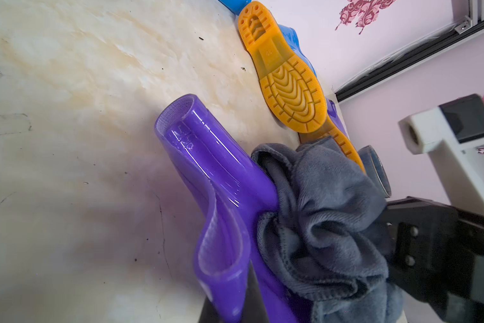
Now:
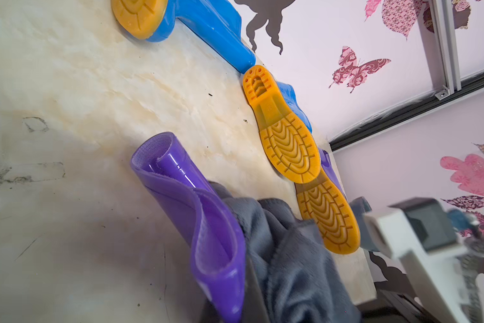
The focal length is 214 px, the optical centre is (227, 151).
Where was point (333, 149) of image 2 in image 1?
[339, 99]
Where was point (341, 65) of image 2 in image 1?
[349, 1]
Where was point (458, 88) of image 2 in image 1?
[482, 18]
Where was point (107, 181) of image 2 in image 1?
[85, 134]
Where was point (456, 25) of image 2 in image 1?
out of view
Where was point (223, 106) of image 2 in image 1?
[217, 52]
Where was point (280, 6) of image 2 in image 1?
out of view
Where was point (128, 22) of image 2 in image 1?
out of view
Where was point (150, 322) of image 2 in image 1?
[149, 276]
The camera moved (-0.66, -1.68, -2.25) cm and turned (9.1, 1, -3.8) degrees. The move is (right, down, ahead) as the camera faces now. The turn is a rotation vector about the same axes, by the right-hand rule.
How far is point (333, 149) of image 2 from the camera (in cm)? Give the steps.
In image 1: (339, 99)
Lens distortion: small
With the camera's turn undone = (339, 99) rotated by (-9.1, -1, 3.8) degrees = (334, 141)
Disparity in y = 141 - 149 = -8 px, too small to triangulate
Depth by eye ≈ 96.6 cm
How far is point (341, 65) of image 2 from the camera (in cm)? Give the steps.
In image 1: (349, 1)
Lens distortion: small, but non-square pixels can throw off triangulation
Depth by eye ≈ 70.8 cm
